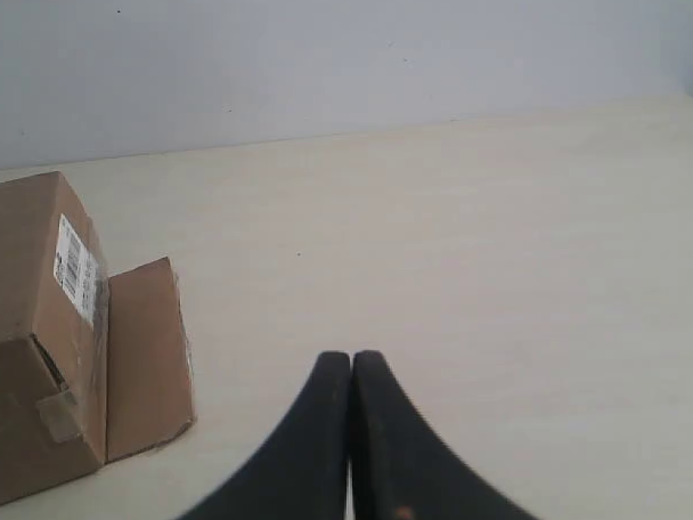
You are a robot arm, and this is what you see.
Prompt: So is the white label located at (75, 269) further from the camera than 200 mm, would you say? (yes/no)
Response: yes

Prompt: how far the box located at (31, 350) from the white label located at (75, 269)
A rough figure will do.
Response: 98 mm

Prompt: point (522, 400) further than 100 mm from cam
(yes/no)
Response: yes

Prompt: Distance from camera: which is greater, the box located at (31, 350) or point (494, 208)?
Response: point (494, 208)

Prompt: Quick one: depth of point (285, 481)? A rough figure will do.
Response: 71 mm

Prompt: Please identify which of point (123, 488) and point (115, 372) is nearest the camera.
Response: point (123, 488)

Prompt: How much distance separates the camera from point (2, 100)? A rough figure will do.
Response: 636 mm

